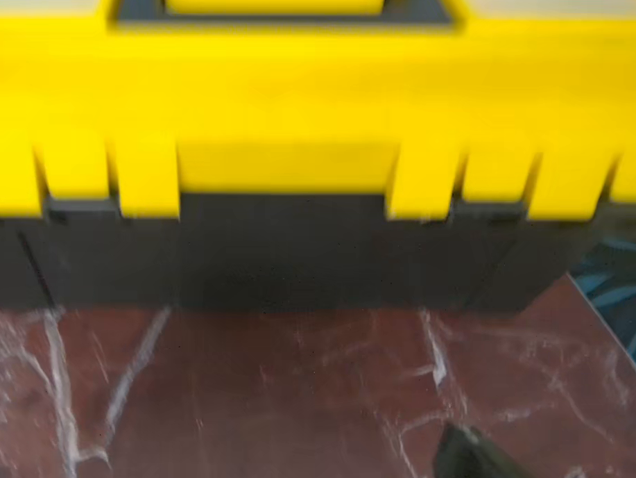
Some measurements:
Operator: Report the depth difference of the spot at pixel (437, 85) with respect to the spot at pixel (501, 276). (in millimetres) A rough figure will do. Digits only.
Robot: -110
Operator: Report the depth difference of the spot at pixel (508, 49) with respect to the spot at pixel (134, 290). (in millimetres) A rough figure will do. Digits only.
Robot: -83
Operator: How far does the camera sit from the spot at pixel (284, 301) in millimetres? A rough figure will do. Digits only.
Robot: 288
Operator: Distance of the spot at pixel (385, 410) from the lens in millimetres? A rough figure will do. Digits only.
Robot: 282
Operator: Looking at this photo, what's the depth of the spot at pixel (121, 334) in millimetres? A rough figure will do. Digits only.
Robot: 272
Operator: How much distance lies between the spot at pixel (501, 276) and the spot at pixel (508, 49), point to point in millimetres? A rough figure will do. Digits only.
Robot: 137
